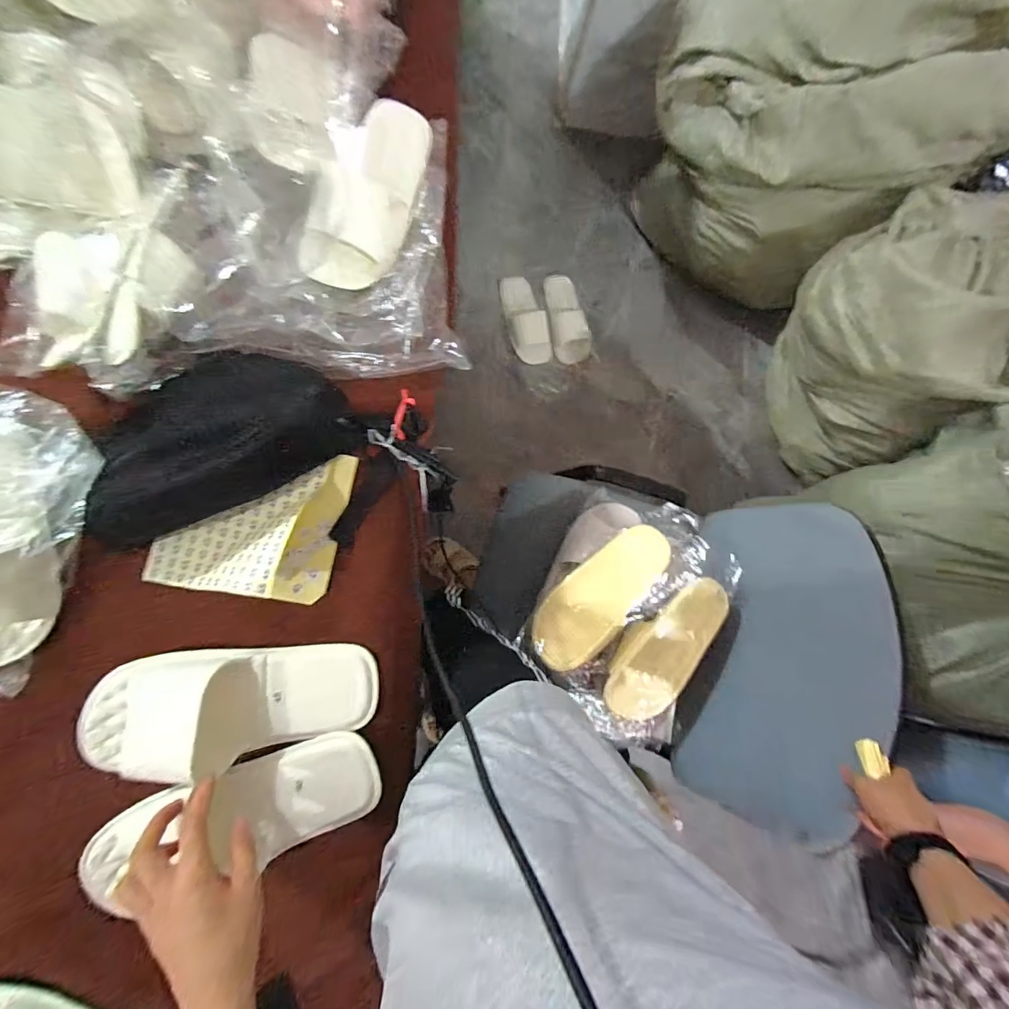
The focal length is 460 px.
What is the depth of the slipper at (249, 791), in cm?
44.8
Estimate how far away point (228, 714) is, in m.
0.425
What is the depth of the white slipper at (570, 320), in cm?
136.3
